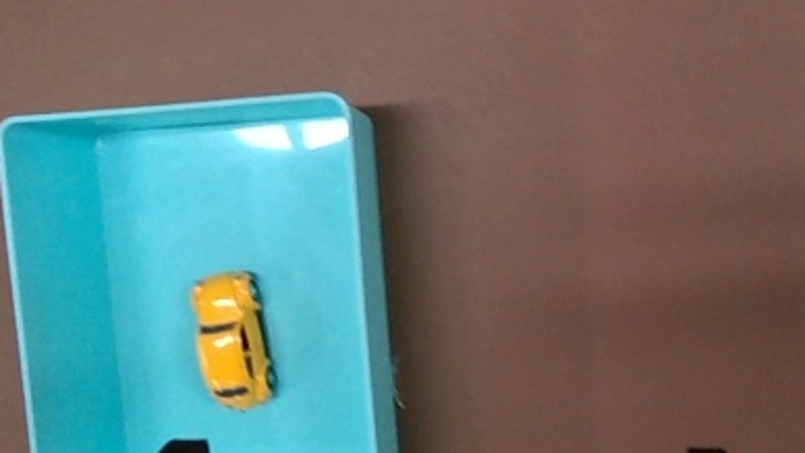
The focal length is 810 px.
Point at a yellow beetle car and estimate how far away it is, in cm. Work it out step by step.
Pixel: (233, 348)
Edges: (217, 274), (245, 408)
Size in pixels = sqrt((245 - 217)^2 + (408 - 274)^2) = 137 px
Real size: about 10.4 cm
Depth = focal length * real size / size in pixels = 810 * 10.4 / 137 = 61.5 cm
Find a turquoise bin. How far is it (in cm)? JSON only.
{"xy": [131, 202], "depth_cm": 63.2}
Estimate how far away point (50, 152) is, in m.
0.582
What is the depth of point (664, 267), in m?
0.603
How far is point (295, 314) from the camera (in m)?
0.629
